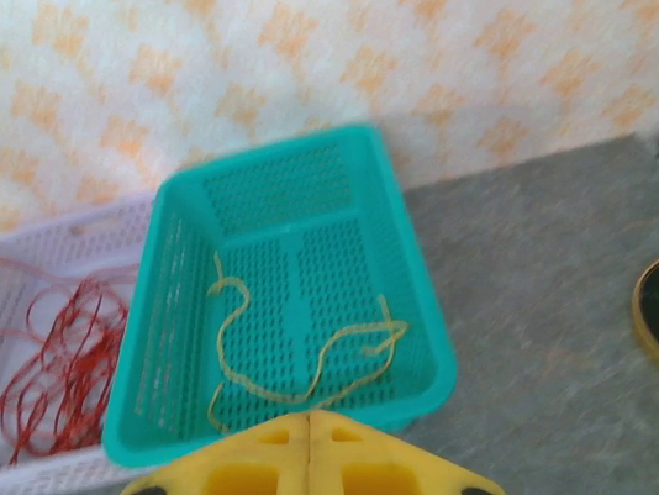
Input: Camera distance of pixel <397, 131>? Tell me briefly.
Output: Maybe 570mm.
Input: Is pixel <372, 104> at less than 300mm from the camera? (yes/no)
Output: no
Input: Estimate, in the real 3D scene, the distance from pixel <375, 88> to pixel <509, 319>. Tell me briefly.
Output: About 279mm.
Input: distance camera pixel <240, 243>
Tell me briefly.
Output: Estimated at 608mm.
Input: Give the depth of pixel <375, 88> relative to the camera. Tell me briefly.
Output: 531mm, roughly.
